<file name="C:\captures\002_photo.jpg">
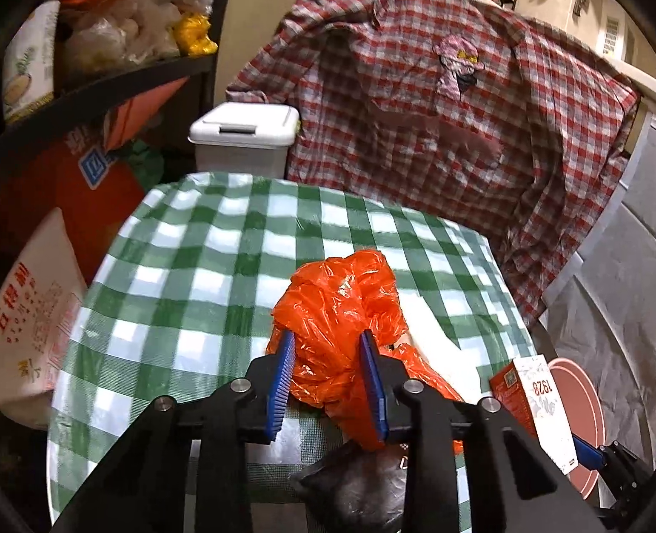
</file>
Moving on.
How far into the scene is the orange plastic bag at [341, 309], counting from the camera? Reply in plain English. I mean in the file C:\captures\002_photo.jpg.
Maybe 0.121 metres.
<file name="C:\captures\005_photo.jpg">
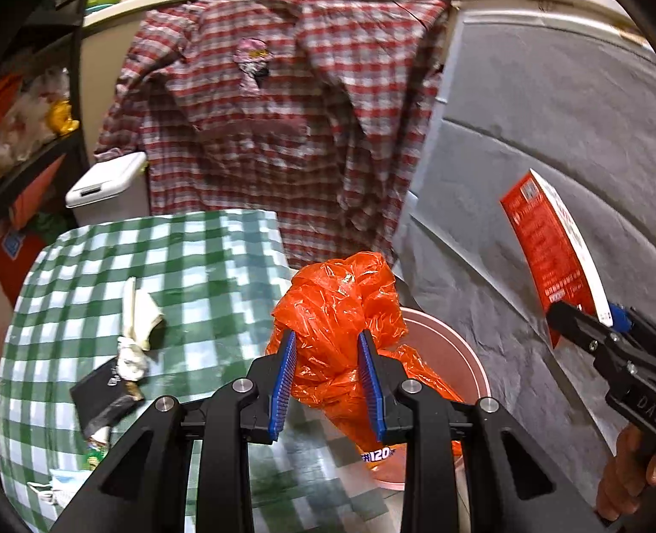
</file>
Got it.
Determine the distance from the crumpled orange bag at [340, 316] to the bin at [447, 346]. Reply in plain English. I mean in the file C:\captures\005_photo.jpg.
Estimated: 0.307 metres.
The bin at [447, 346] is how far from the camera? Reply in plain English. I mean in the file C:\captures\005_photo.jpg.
0.351 metres, roughly.
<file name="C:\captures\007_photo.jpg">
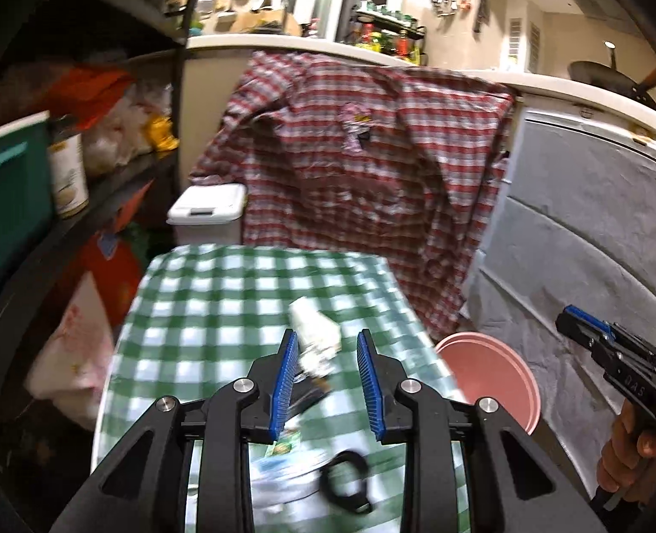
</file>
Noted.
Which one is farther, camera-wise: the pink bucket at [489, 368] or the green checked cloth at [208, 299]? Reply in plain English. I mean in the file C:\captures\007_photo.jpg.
The pink bucket is the more distant one.
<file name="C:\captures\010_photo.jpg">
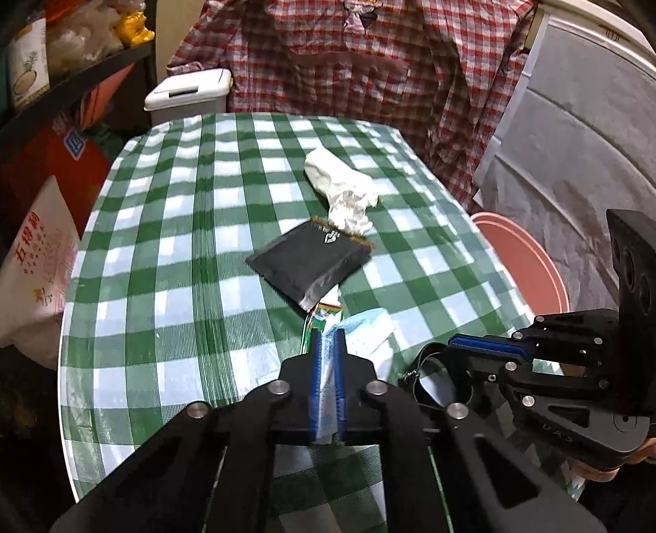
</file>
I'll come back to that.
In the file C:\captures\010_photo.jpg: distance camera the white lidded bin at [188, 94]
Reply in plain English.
The camera is 0.396 metres from the white lidded bin at [188, 94].
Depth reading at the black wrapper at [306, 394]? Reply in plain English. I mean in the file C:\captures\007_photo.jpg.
I'd say 0.270 metres.
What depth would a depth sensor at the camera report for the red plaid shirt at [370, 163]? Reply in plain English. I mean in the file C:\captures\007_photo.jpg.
The camera is 0.691 metres from the red plaid shirt at [370, 163].
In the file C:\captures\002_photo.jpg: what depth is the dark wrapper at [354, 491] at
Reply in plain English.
The depth is 0.111 metres.
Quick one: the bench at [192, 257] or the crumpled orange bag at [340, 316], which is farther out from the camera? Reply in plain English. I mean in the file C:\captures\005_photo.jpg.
The bench is the farther one.
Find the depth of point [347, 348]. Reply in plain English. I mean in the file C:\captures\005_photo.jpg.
0.117 metres or so.
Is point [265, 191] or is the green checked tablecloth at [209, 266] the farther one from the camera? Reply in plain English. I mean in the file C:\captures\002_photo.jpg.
Point [265, 191] is further away.
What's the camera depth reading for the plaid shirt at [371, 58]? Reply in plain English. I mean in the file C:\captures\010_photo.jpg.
The camera is 0.498 metres from the plaid shirt at [371, 58].
